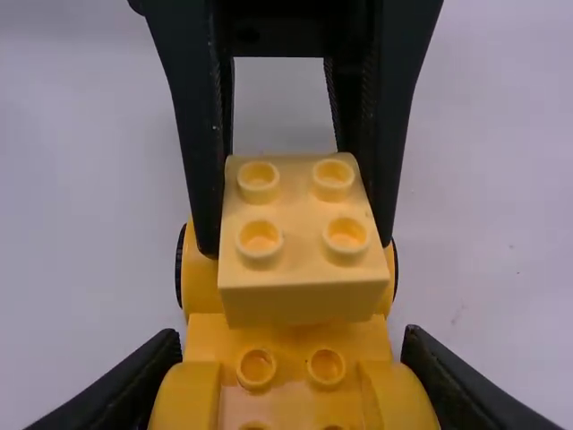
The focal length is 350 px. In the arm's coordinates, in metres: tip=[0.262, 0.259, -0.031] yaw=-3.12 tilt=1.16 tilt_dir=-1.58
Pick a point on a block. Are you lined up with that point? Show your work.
Block: at (303, 262)
Spot straight below the gripper: (290, 347)
Offset right in the picture ~ 0.000 m
Offset up in the picture ~ 0.002 m
Picture right, in the arm's axes = (cos(yaw), sin(yaw)) = (cos(-3.12), sin(-3.12)) = (-1.000, -0.022)
Picture up, in the arm's axes = (-sin(yaw), cos(yaw)) = (0.022, -1.000)
Move = offset right * picture right + offset up * picture up = 0.000 * (-1.000, -0.022) + 0.002 * (0.022, -1.000) = (0.000, -0.002) m
Target = tip + move = (0.262, 0.259) + (0.000, -0.002) = (0.262, 0.257) m
Length of the move = sqrt(0.000**2 + (-0.002)**2) = 0.002 m
Lined up (within 0.02 m)? 0.002 < 0.02, so yes
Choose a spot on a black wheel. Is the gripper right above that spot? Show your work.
Black wheel: at (182, 235)
Spot straight below the gripper: (290, 347)
Offset right in the picture ~ -0.031 m
Offset up in the picture ~ 0.023 m
Picture right, in the arm's axes = (cos(yaw), sin(yaw)) = (cos(-3.12), sin(-3.12)) = (-1.000, -0.022)
Picture up, in the arm's axes = (-sin(yaw), cos(yaw)) = (0.022, -1.000)
Move = offset right * picture right + offset up * picture up = -0.031 * (-1.000, -0.022) + 0.023 * (0.022, -1.000) = (0.032, -0.022) m
Target = tip + move = (0.262, 0.259) + (0.032, -0.022) = (0.294, 0.237) m
Length of the move = sqrt(0.032**2 + (-0.022)**2) = 0.039 m
Lined up (within 0.02 m)? 0.039 >= 0.02, so no
